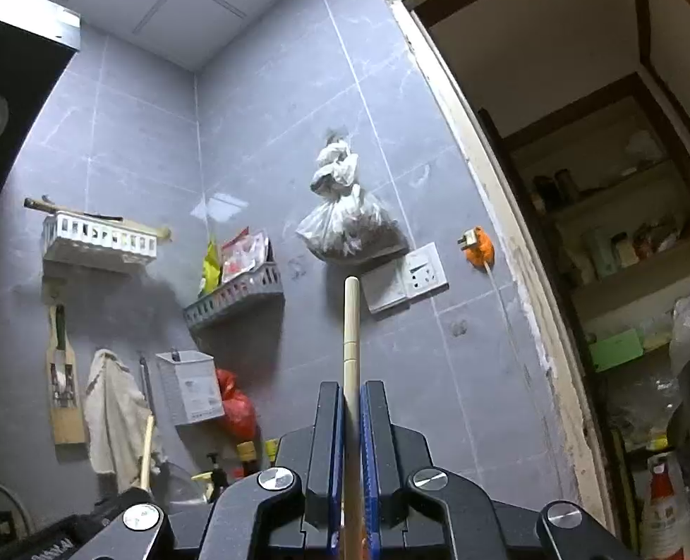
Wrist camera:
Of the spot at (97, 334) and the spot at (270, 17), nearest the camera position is the spot at (97, 334).
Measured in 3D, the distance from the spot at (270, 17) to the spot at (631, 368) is 198.4 centimetres.
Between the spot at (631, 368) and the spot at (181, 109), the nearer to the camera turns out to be the spot at (181, 109).
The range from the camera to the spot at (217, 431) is 98.6 centimetres.
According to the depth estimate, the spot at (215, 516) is 6.6 centimetres from the camera.
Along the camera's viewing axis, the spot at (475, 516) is 6.7 centimetres out.
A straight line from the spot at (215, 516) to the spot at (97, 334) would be 92.0 centimetres long.
